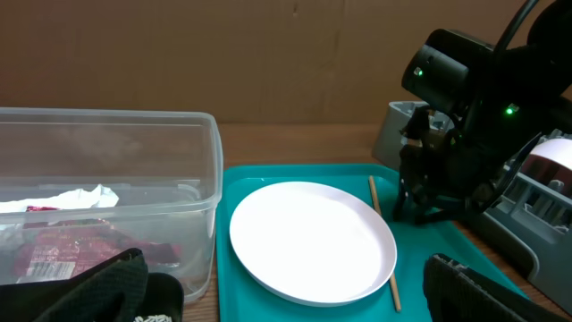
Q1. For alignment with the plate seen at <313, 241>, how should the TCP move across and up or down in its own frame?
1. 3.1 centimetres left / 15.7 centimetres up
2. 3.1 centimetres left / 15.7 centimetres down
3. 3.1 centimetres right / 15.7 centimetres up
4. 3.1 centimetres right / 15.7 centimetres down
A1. 4.

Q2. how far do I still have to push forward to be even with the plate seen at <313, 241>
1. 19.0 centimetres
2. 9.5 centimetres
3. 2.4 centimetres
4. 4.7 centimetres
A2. 1.

